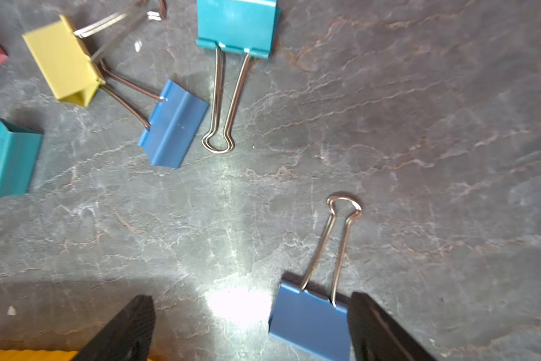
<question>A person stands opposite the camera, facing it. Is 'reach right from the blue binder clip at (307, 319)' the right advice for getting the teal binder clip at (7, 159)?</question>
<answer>yes</answer>
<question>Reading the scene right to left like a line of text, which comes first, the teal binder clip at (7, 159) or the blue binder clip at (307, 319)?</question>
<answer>the blue binder clip</answer>
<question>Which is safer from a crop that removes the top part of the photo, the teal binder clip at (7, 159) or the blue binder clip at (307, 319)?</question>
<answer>the blue binder clip</answer>
